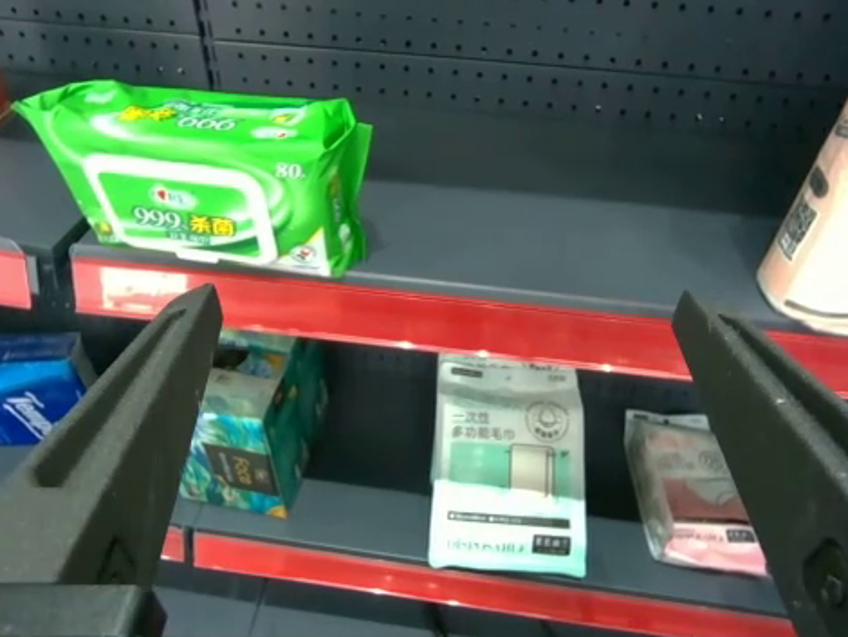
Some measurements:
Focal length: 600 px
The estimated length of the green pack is seventeen centimetres.
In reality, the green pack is ten centimetres wide.
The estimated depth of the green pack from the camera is thirty-two centimetres.
